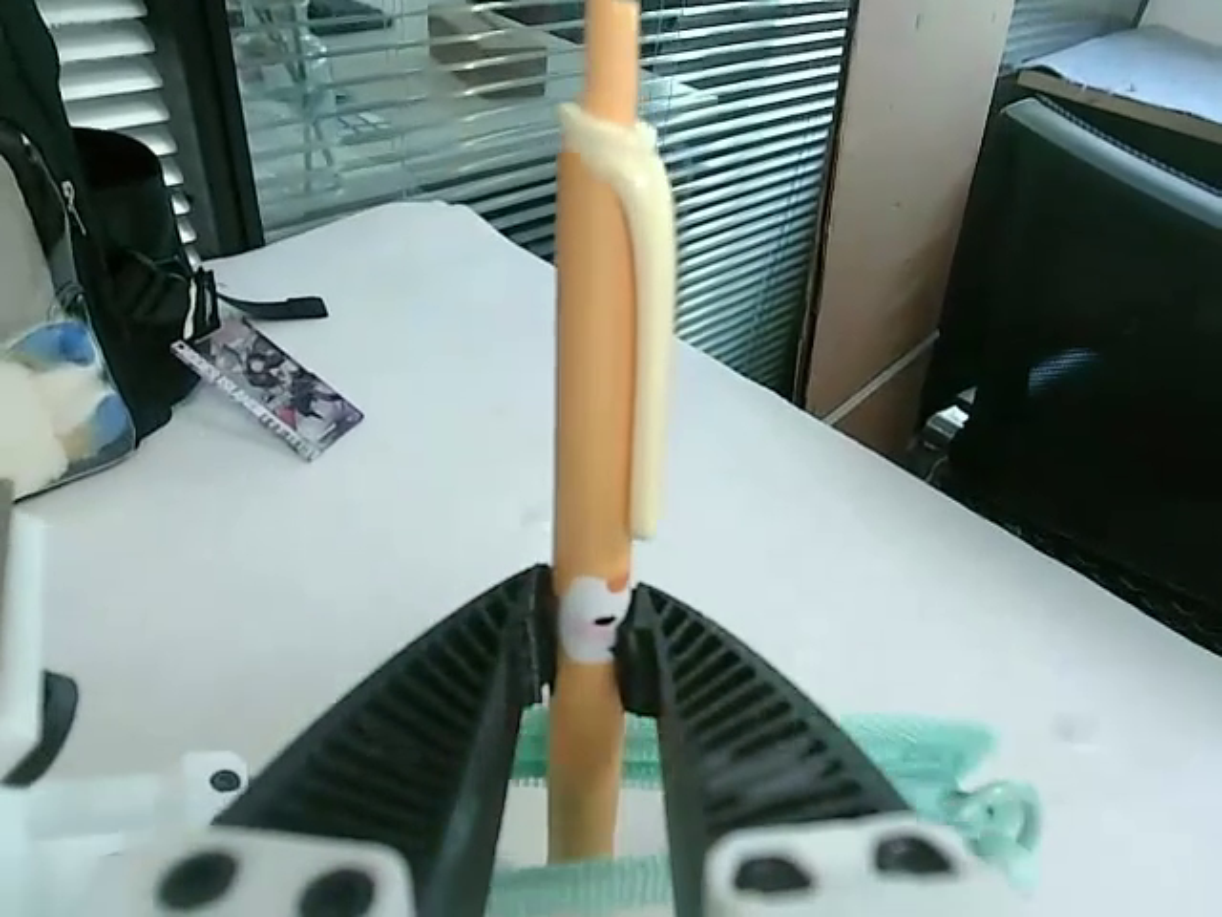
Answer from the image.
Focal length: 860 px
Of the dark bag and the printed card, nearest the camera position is the dark bag.
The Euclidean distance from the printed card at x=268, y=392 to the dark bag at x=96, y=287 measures 0.105 m.
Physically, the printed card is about 0.094 m in length.
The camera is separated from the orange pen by 0.114 m.
